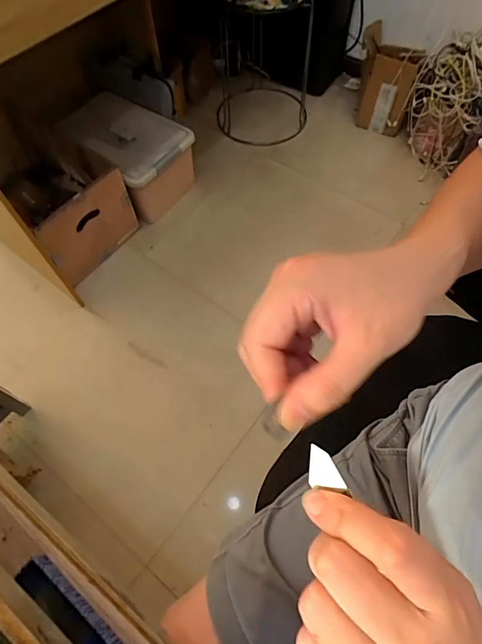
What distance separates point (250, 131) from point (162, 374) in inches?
37.89

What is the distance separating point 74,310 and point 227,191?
63.9cm

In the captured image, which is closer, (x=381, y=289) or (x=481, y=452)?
(x=381, y=289)

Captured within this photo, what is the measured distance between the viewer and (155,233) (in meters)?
1.24

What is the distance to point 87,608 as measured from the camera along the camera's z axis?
11.78 inches

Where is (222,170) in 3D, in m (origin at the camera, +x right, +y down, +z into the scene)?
(-0.065, -0.528, 1.365)

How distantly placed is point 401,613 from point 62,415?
3.221 ft

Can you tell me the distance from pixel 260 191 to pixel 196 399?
0.75 m

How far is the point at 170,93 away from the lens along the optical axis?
1174mm

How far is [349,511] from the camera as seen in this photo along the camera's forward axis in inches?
6.70

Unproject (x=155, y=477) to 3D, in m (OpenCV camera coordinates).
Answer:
(-0.203, 0.367, 0.922)

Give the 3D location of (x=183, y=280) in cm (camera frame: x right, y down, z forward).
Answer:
(-17.7, -12.6, 119.9)

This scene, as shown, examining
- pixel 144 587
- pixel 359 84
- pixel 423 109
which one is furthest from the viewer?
pixel 359 84

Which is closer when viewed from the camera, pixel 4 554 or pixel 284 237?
pixel 4 554

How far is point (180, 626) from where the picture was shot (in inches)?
15.50

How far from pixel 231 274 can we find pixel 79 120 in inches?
26.13

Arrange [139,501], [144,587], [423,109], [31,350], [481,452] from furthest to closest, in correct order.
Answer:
1. [423,109]
2. [31,350]
3. [139,501]
4. [144,587]
5. [481,452]

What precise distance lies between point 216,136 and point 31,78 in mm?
699

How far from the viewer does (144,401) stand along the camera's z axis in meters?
1.00

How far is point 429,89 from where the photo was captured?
3.999 ft

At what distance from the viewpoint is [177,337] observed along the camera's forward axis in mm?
1085

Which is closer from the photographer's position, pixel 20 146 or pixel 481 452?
pixel 481 452

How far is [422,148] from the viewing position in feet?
4.40
